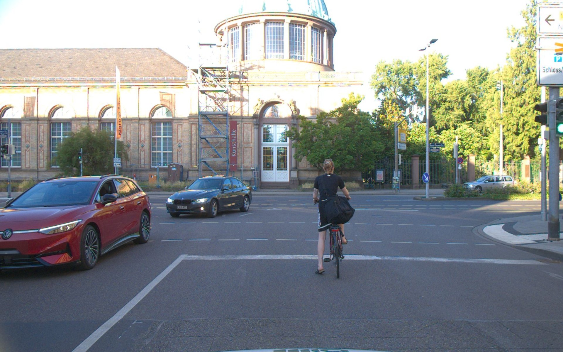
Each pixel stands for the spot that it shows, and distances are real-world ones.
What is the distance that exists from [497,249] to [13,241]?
370 inches

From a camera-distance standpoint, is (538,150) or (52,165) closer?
(52,165)

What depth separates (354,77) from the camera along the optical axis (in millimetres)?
44823

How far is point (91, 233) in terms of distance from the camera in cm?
798

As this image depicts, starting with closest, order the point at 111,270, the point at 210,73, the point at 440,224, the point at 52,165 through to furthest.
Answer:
the point at 111,270
the point at 440,224
the point at 52,165
the point at 210,73

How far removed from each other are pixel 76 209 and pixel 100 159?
35016 mm

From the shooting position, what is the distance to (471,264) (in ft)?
27.6

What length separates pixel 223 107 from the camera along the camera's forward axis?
44.8 meters

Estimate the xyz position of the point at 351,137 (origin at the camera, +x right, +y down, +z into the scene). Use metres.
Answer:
(6.18, -3.24, 44.97)

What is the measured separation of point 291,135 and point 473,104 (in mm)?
46158

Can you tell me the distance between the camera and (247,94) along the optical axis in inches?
1765

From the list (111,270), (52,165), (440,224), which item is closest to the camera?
(111,270)

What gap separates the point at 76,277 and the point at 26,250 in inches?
34.9

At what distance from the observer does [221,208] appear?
1779 cm

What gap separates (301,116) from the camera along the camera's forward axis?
4269cm

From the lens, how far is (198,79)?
44.6 metres

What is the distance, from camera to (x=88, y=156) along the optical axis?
42.9 meters

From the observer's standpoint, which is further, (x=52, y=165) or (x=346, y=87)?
(x=346, y=87)

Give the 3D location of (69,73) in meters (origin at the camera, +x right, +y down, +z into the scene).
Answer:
(-21.93, -9.62, 47.95)

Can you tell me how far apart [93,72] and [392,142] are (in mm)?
31009

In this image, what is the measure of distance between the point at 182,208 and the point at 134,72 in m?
34.5

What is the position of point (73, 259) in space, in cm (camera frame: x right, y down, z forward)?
(-340, 132, 759)

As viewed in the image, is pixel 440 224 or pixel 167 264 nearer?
pixel 167 264
